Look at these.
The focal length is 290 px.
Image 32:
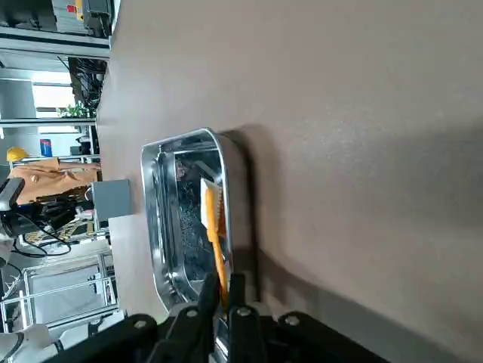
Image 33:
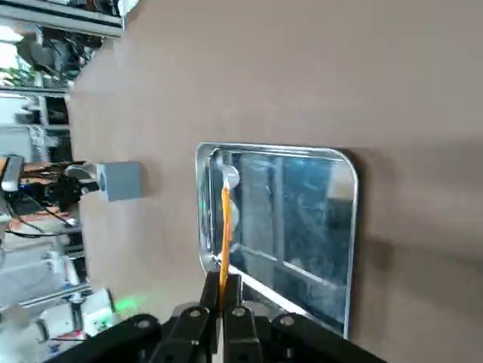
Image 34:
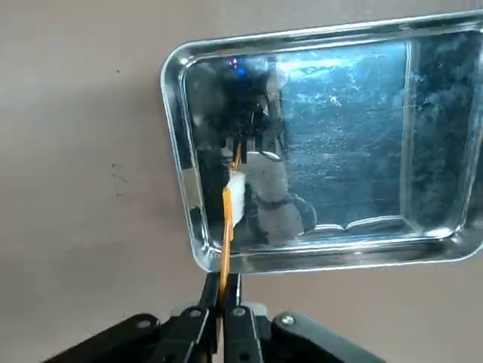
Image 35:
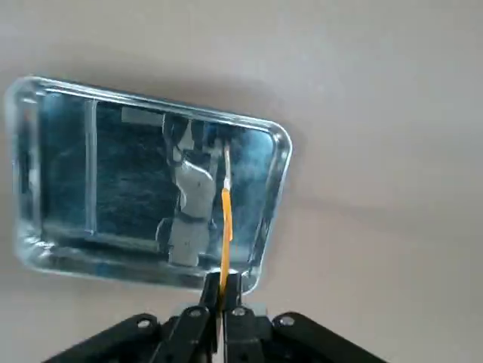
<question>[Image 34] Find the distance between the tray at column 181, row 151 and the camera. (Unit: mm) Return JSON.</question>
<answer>{"answer_mm": 242}</answer>
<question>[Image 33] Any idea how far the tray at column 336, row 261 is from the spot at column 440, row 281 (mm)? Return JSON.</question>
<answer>{"answer_mm": 87}</answer>
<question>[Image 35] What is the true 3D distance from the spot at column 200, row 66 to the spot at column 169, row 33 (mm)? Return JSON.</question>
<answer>{"answer_mm": 40}</answer>
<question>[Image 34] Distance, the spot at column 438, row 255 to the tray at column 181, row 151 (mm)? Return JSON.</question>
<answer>{"answer_mm": 255}</answer>
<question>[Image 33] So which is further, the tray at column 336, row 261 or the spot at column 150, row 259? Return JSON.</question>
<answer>{"answer": "spot at column 150, row 259"}</answer>
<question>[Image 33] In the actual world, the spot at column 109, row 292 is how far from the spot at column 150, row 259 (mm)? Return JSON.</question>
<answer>{"answer_mm": 671}</answer>
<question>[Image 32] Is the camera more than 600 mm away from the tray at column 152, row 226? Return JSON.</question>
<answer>{"answer": false}</answer>
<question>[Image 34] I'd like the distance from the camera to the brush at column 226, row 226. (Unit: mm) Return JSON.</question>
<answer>{"answer_mm": 164}</answer>
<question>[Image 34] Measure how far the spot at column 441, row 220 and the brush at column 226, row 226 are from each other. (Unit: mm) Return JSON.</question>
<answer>{"answer_mm": 227}</answer>
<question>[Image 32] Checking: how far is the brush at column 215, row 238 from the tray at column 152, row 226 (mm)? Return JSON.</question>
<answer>{"answer_mm": 242}</answer>
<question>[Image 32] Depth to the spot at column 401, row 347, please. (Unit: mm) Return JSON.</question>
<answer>{"answer_mm": 105}</answer>
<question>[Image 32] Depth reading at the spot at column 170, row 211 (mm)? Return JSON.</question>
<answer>{"answer_mm": 382}</answer>
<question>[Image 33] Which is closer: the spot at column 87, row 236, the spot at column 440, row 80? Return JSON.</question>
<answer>{"answer": "spot at column 440, row 80"}</answer>
